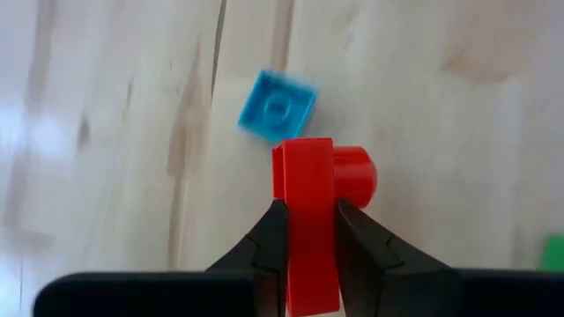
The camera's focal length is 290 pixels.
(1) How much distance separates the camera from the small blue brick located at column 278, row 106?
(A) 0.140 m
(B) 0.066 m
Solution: (A) 0.140 m
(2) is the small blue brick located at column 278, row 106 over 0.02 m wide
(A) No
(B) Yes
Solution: (B) Yes
